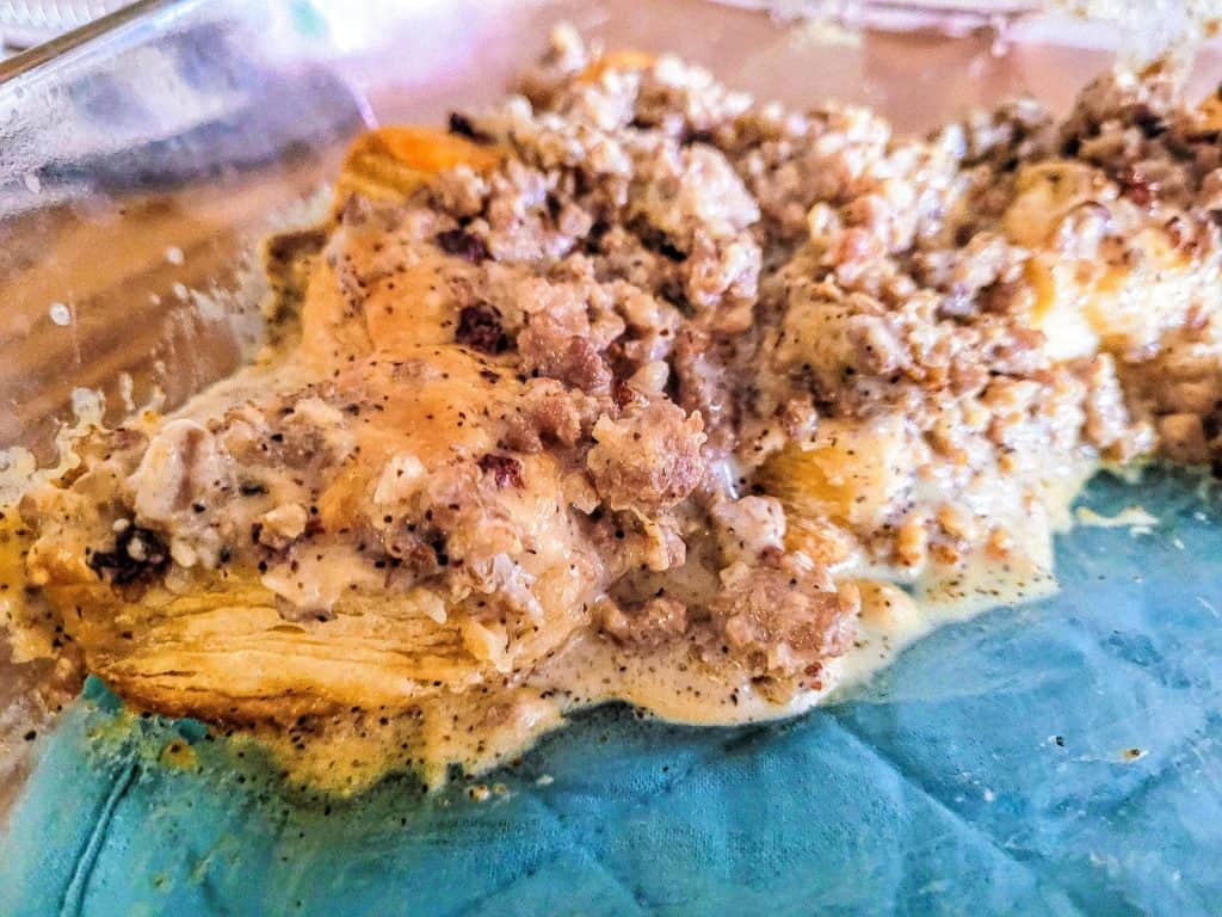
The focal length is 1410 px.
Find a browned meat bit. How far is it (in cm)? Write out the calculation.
Location: (783, 614)
Opposite edges: (710, 609), (855, 620)
Span in the image = sqrt((855 - 710)**2 + (620 - 609)**2) = 145 px
Physical span ~ 1.8 cm
Depth = focal length * physical span / span in the image = 1410 * 1.8 / 145 = 17.5 cm
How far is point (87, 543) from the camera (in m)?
0.160
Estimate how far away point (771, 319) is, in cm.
19.7
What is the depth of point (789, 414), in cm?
18.8
